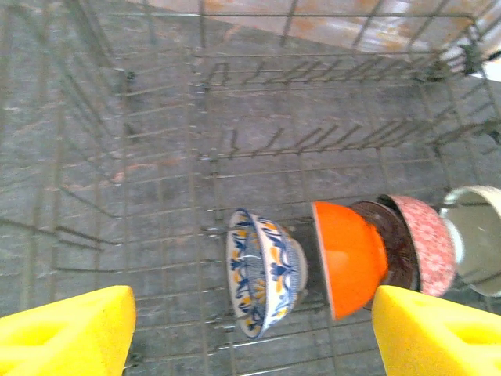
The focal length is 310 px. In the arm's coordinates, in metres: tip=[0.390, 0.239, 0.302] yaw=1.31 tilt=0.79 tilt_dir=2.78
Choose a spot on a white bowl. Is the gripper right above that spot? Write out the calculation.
White bowl: pixel (477, 235)
Where the gripper would land: (232, 293)
Gap right in the image ≈ 0.280 m
Gap up in the image ≈ 0.060 m
Image right, in the arm's axes = (cos(yaw), sin(yaw)) = (cos(1.31), sin(1.31)) = (0.258, 0.966)
Image up, in the arm's axes = (-sin(yaw), cos(yaw)) = (-0.966, 0.258)
Move = gap right * image right + gap up * image up = 0.280 * (0.258, 0.966) + 0.060 * (-0.966, 0.258) = (0.014, 0.286) m
Goal = tip + move = (0.390, 0.239) + (0.014, 0.286) = (0.404, 0.525) m
Length of the move = sqrt(0.014^2 + 0.286^2) = 0.286 m
Lined up (within 0.02 m)? 0.286 >= 0.02, so no
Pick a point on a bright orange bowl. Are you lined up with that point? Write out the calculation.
Bright orange bowl: pixel (348, 258)
Where the gripper would land: (232, 293)
Gap right in the image ≈ 0.096 m
Gap up in the image ≈ 0.028 m
Image right, in the arm's axes = (cos(yaw), sin(yaw)) = (cos(1.31), sin(1.31)) = (0.258, 0.966)
Image up, in the arm's axes = (-sin(yaw), cos(yaw)) = (-0.966, 0.258)
Move = gap right * image right + gap up * image up = 0.096 * (0.258, 0.966) + 0.028 * (-0.966, 0.258) = (-0.002, 0.100) m
Goal = tip + move = (0.390, 0.239) + (-0.002, 0.100) = (0.388, 0.339) m
Length of the move = sqrt((-0.002)^2 + 0.100^2) = 0.100 m
Lined up (within 0.02 m)? 0.100 >= 0.02, so no
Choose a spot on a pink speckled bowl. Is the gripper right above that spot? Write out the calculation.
Pink speckled bowl: pixel (427, 242)
Where the gripper would land: (232, 293)
Gap right in the image ≈ 0.166 m
Gap up in the image ≈ 0.041 m
Image right, in the arm's axes = (cos(yaw), sin(yaw)) = (cos(1.31), sin(1.31)) = (0.258, 0.966)
Image up, in the arm's axes = (-sin(yaw), cos(yaw)) = (-0.966, 0.258)
Move = gap right * image right + gap up * image up = 0.166 * (0.258, 0.966) + 0.041 * (-0.966, 0.258) = (0.003, 0.171) m
Goal = tip + move = (0.390, 0.239) + (0.003, 0.171) = (0.393, 0.410) m
Length of the move = sqrt(0.003^2 + 0.171^2) = 0.171 m
Lined up (within 0.02 m)? 0.171 >= 0.02, so no
